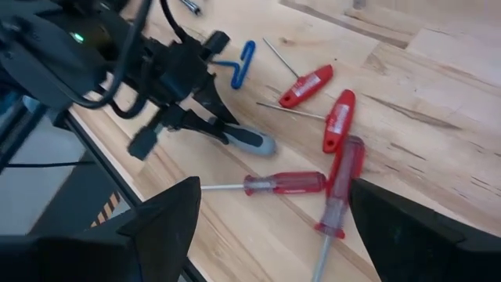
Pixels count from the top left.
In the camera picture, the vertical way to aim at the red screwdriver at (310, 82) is up.
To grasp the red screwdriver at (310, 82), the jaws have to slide right.
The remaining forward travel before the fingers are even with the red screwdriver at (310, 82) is 22.0 centimetres.
